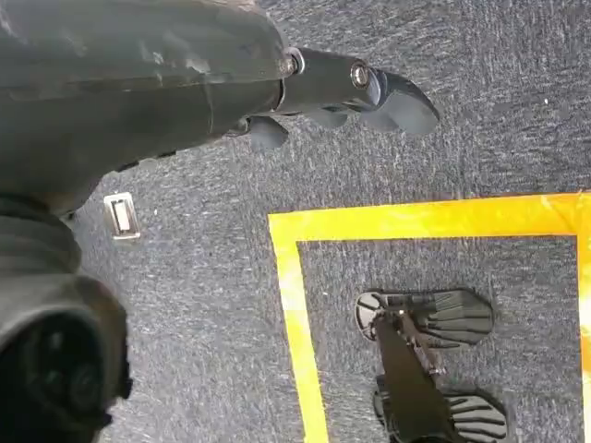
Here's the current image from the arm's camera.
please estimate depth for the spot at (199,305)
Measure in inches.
about 36.8 in

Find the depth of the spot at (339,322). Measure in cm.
about 73.3 cm

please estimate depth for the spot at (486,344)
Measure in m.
about 0.582 m

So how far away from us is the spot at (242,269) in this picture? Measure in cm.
about 84.1 cm

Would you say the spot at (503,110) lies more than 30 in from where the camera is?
nope

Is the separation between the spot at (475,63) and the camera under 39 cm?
nope

